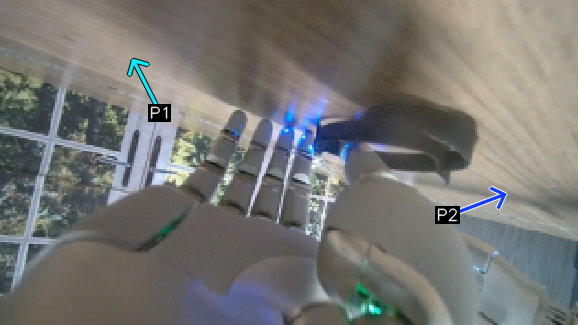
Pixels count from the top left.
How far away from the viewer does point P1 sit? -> 5.1 inches
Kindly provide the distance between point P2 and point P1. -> 13.0 inches
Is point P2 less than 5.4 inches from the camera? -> nope
